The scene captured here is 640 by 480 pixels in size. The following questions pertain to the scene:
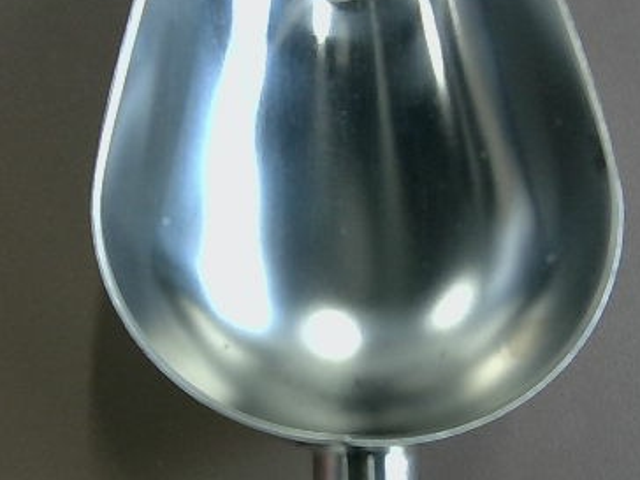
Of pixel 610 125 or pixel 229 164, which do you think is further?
pixel 610 125

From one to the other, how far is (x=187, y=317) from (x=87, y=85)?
3.01 inches

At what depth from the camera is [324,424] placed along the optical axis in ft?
0.463

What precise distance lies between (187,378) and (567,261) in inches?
2.92

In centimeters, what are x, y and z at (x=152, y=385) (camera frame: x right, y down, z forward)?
(-3.9, 3.4, 18.6)

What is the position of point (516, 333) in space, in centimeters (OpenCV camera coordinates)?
(3.6, 1.7, 15.0)

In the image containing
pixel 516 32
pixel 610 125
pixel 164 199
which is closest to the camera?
pixel 164 199

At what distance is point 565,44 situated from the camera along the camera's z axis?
0.179 meters

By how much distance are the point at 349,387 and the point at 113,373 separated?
2.62 inches

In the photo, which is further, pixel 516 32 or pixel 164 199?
pixel 516 32

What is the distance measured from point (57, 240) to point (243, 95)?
59 mm

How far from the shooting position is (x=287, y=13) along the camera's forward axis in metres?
0.177

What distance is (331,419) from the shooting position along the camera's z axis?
142 millimetres

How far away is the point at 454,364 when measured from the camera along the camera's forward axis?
0.149m

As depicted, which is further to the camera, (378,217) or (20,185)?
(20,185)

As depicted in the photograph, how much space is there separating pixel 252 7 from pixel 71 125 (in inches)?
2.15

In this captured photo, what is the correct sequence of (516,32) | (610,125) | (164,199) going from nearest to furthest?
(164,199)
(516,32)
(610,125)

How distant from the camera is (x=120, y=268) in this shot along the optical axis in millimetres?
146

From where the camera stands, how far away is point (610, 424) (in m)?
0.186

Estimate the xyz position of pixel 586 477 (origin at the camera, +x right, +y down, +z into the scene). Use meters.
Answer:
(0.061, 0.054, 0.184)

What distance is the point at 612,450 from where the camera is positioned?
0.185 meters

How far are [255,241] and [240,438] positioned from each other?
51 millimetres

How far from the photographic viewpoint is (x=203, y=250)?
0.157 metres
